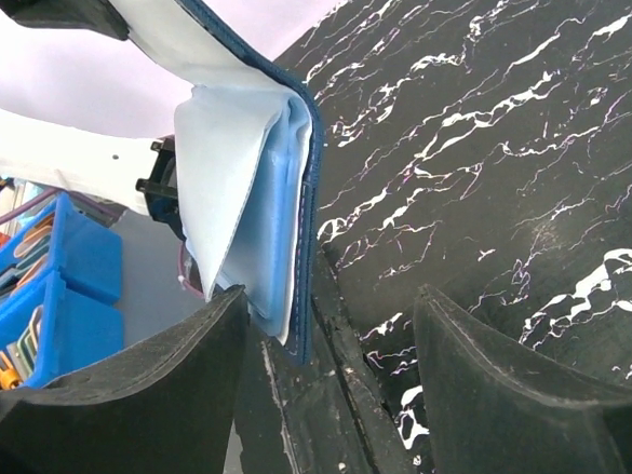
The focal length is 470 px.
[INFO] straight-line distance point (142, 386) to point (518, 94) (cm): 45.8
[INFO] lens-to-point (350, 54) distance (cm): 63.1
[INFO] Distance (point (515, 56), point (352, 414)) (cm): 37.9
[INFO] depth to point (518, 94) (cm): 43.9
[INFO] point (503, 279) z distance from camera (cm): 36.6
